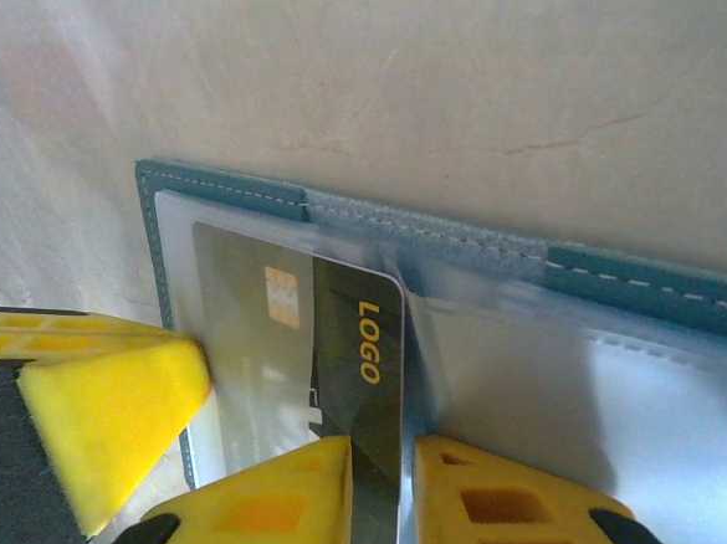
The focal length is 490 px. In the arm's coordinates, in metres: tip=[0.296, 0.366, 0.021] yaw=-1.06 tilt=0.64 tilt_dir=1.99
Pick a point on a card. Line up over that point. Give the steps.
Card: pixel (354, 353)
Spot straight below the gripper: (381, 462)
Error right in the picture ≈ -0.004 m
Error up in the picture ≈ 0.023 m
Picture right, in the arm's axes = (cos(yaw), sin(yaw)) = (cos(-1.06), sin(-1.06)) = (0.489, -0.872)
Picture up, in the arm's axes = (-sin(yaw), cos(yaw)) = (0.872, 0.489)
Move = error right × picture right + error up × picture up = -0.004 × (0.489, -0.872) + 0.023 × (0.872, 0.489) = (0.018, 0.015) m
Goal = tip + move = (0.296, 0.366) + (0.018, 0.015) = (0.314, 0.381) m
Length of the move = √(0.018² + 0.015²) = 0.023 m
Lined up before the move (within 0.02 m)? 0.023 ≥ 0.02, so no
